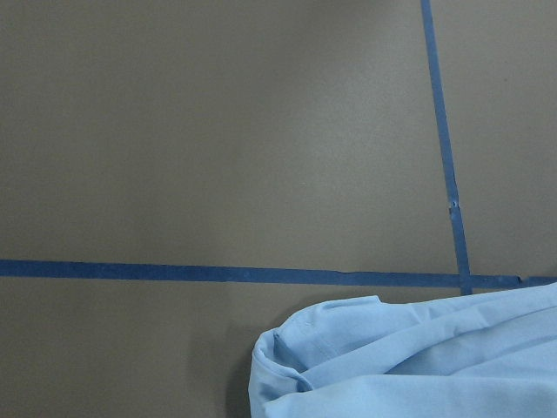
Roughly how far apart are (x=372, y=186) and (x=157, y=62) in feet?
0.620

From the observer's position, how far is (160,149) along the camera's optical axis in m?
0.287

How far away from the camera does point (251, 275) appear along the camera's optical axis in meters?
0.273

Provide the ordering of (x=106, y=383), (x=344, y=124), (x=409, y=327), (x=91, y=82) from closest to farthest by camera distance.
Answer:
1. (x=106, y=383)
2. (x=409, y=327)
3. (x=91, y=82)
4. (x=344, y=124)

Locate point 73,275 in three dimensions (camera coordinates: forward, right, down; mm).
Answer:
(250, -127, 40)

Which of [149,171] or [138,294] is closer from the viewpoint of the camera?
[138,294]

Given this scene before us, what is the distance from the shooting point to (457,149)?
1.114 ft

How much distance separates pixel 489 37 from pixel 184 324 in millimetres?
375

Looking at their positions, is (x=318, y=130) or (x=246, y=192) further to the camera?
(x=318, y=130)

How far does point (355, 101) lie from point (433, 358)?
0.664 feet

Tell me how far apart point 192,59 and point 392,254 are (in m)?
0.212

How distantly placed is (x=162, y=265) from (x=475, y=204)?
24.7 cm

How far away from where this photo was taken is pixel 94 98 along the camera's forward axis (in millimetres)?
287

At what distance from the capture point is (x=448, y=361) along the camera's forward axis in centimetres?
27.1

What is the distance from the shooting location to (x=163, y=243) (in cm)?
26.8

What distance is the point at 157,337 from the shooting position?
0.820ft

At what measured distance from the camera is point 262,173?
29.7 centimetres

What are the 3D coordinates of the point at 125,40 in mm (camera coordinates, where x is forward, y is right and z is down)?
(305, -116, -129)

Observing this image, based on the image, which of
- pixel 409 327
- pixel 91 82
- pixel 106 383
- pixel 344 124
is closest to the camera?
pixel 106 383

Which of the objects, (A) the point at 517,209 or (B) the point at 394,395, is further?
(A) the point at 517,209

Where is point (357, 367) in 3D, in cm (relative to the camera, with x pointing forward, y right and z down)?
(25.4, 4.9, 9.8)

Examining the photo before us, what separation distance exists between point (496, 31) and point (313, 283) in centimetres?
31.0

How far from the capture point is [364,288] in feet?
0.941
